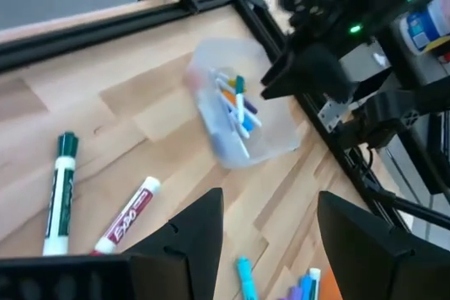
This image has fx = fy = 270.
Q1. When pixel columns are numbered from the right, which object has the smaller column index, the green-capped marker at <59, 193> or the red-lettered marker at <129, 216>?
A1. the red-lettered marker

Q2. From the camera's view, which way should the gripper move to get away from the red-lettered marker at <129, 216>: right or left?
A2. right

